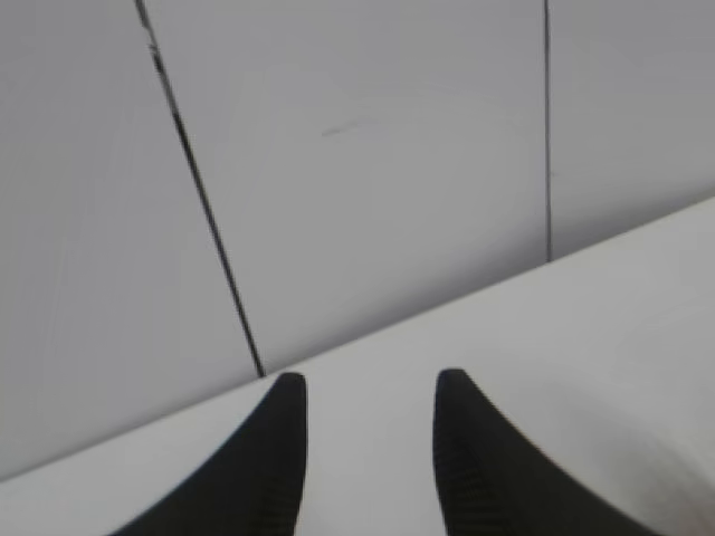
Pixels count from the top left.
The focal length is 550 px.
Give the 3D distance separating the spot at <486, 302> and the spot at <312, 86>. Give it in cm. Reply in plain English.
Best guess: 31.0 cm.
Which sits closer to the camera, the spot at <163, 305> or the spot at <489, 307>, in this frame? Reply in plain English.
Going with the spot at <163, 305>.
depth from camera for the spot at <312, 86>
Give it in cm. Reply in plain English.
About 47.5 cm.
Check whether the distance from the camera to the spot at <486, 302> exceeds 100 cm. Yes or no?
no
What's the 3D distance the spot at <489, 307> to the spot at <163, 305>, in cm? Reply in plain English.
Close to 34.3 cm.
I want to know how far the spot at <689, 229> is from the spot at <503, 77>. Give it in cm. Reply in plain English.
The distance is about 32.9 cm.
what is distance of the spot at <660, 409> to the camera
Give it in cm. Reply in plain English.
Its depth is about 44.6 cm.
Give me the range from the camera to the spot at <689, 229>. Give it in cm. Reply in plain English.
The camera is 68.1 cm from the spot at <689, 229>.
